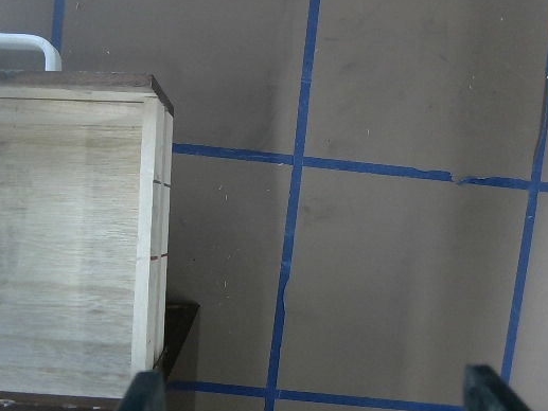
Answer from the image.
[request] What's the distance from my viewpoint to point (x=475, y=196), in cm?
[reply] 49.1 cm
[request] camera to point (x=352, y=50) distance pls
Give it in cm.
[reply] 47.5 cm
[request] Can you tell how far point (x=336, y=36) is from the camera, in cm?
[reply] 47.4 cm
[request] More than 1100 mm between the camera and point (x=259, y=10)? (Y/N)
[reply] N
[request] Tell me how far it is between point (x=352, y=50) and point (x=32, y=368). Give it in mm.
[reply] 388 mm
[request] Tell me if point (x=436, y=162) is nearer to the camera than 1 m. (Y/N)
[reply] Y
